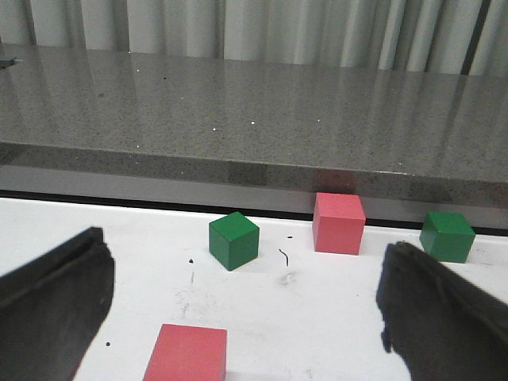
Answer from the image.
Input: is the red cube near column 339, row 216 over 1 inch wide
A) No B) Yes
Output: B
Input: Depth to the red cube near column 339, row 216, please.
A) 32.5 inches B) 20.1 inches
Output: B
